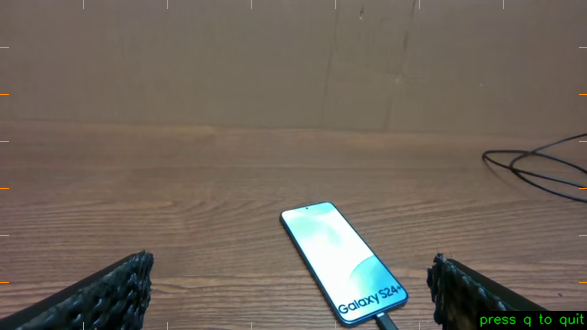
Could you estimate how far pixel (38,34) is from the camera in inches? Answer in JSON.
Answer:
{"value_in": 19.6}
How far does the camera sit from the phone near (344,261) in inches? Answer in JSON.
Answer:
{"value_in": 12.2}
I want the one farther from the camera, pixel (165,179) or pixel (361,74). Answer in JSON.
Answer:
{"value": "pixel (361,74)"}
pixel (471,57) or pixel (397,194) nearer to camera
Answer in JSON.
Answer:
{"value": "pixel (397,194)"}
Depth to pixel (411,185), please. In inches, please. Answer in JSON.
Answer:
{"value_in": 18.4}
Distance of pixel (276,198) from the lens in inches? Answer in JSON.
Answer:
{"value_in": 16.1}
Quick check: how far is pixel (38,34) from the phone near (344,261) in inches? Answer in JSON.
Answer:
{"value_in": 24.0}
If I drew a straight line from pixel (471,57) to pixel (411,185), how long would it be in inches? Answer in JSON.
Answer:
{"value_in": 13.0}
